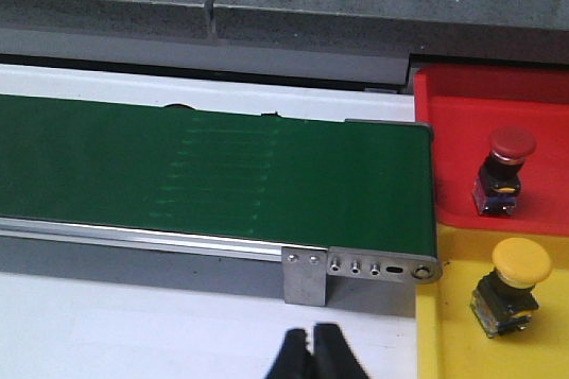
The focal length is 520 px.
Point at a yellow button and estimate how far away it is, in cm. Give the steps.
Position in the image: (521, 262)
Endpoints: (510, 238), (533, 284)
Size in pixels = sqrt((533 - 510)^2 + (284 - 238)^2) = 51 px
True size ≈ 3.6 cm
Distance from the camera = focal length * true size / size in pixels = 520 * 3.6 / 51 = 36.7 cm
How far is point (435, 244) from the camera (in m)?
0.372
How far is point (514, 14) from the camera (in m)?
0.549
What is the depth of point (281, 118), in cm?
46.9
